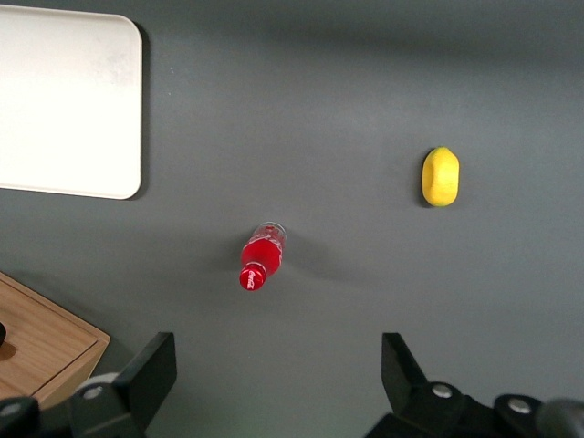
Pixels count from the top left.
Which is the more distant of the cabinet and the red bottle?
the cabinet
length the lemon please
~3.4 inches
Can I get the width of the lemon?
~2.1 inches
